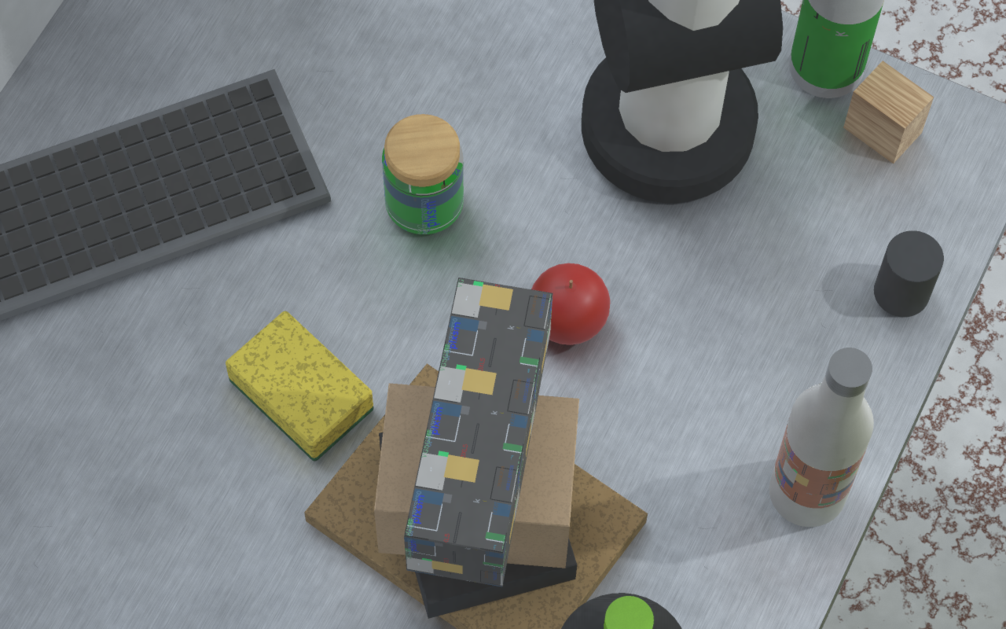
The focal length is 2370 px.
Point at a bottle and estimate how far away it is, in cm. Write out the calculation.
Location: (824, 443)
Opposite edges: (787, 424), (865, 449)
Size in pixels = sqrt((865 - 787)**2 + (449 - 424)**2) = 82 px
Physical size ~ 5.8 cm
Depth = focal length * physical size / size in pixels = 2370 * 5.8 / 82 = 167.6 cm
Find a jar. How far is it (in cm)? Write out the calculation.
Location: (423, 174)
Opposite edges: (383, 174), (463, 174)
Size in pixels = 463 - 383 = 80 px
Physical size ~ 6.3 cm
Depth = focal length * physical size / size in pixels = 2370 * 6.3 / 80 = 186.6 cm
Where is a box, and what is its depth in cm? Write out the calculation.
Location: (479, 432)
Opposite edges: (450, 577), (505, 285)
Size in pixels = sqrt((505 - 450)**2 + (577 - 285)**2) = 297 px
Physical size ~ 20.8 cm
Depth = focal length * physical size / size in pixels = 2370 * 20.8 / 297 = 166.0 cm
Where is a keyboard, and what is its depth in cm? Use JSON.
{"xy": [151, 191], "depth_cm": 192.2}
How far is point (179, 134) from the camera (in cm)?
194.5
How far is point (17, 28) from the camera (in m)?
1.960
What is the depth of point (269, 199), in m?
1.920
